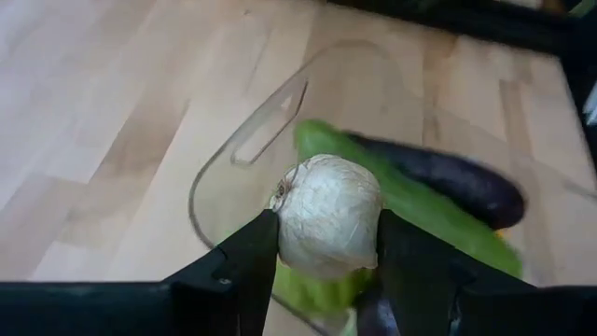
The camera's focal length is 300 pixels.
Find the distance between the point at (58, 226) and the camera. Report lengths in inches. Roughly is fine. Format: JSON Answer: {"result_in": 9}
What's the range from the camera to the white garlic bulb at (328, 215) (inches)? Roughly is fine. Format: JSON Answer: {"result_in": 4}
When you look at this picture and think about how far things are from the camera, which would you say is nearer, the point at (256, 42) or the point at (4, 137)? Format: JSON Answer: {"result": "point at (4, 137)"}
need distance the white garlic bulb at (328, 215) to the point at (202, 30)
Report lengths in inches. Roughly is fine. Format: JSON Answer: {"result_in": 13}
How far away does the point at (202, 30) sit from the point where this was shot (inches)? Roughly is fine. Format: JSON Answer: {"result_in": 14}
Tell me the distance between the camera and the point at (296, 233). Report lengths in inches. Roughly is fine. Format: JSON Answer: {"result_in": 4}
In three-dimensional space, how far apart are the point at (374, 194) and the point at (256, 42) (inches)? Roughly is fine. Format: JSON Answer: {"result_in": 12}
